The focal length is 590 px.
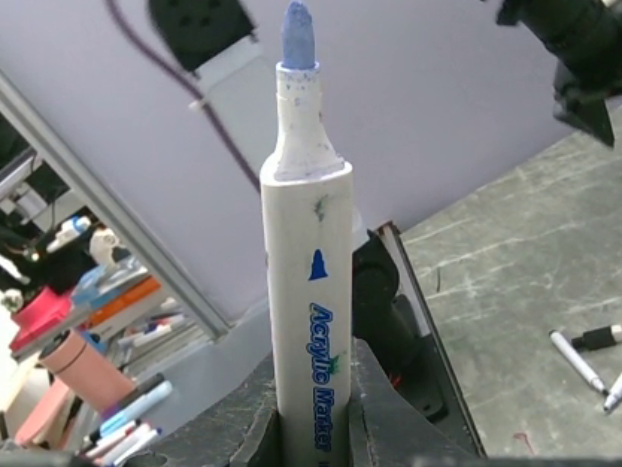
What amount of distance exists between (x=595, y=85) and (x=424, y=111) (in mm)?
262

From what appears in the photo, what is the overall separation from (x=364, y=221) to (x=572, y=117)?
33.9cm

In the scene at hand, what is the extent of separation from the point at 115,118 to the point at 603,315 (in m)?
0.605

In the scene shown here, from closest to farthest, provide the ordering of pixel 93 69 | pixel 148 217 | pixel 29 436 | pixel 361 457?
pixel 361 457, pixel 93 69, pixel 148 217, pixel 29 436

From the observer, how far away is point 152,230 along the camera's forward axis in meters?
0.826

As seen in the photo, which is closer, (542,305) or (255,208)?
(542,305)

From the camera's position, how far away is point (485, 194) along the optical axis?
769mm

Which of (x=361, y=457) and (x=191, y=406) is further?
(x=191, y=406)

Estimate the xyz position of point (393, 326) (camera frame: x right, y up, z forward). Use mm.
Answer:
(78, -88, 547)

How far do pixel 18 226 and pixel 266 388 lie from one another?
38.95 inches

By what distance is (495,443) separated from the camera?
1.465ft

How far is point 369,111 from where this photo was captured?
780 millimetres

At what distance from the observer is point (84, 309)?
44.62 inches

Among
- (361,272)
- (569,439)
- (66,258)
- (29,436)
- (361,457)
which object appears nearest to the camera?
(361,457)

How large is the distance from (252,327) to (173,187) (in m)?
0.223

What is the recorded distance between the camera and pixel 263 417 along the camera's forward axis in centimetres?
9.2

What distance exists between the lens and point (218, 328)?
34.31 inches

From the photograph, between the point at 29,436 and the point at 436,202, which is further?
the point at 29,436

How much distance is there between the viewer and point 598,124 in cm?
60.4

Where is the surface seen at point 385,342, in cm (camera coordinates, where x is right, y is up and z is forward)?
(7.1, -10.3, 54.7)

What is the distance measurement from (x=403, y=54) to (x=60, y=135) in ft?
1.456

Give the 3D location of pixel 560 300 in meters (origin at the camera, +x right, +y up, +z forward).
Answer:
(0.233, -0.063, 0.533)

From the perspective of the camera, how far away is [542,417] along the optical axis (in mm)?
441
